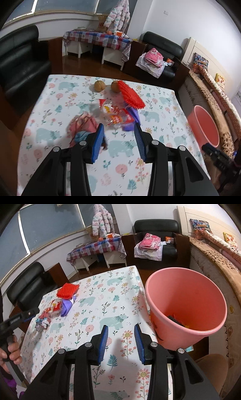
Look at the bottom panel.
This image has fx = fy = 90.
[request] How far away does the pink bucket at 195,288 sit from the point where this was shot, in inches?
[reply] 9.0 inches
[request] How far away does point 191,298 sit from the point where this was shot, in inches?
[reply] 10.1 inches
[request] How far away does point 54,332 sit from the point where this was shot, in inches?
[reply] 8.7 inches
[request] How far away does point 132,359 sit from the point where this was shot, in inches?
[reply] 5.5 inches
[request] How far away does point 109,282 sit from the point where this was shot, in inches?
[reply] 12.8 inches
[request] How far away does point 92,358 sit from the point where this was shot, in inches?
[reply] 2.6 inches
